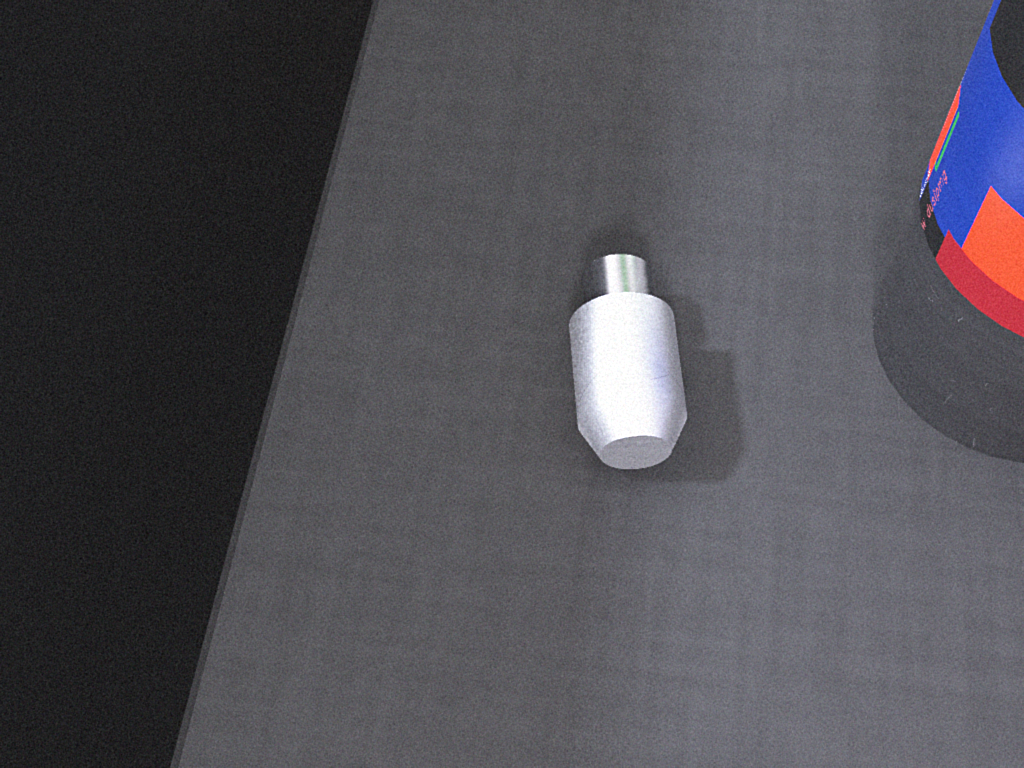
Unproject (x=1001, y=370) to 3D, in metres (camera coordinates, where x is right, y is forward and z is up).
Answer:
(0.090, 0.258, 0.002)

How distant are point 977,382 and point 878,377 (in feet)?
0.093

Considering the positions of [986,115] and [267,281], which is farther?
[267,281]

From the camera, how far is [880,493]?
0.906ft

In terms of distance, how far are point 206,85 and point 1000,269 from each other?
0.827ft

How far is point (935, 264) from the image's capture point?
0.843 ft

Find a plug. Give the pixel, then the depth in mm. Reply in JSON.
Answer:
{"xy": [626, 365], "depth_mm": 266}

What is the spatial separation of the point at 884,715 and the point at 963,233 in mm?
88

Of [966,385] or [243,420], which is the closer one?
[966,385]

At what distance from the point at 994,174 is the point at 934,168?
0.025 m

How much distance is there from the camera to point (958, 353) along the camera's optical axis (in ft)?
0.862

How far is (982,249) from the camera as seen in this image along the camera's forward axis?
24.1 cm

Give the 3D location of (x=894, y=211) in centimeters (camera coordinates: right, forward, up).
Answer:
(8.6, 31.2, 3.9)

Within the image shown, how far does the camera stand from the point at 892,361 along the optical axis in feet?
0.937

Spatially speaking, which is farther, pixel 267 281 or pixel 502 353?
pixel 267 281

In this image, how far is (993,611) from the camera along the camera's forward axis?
0.263 metres

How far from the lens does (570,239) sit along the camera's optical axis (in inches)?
12.13

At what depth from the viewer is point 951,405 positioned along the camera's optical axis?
275 millimetres
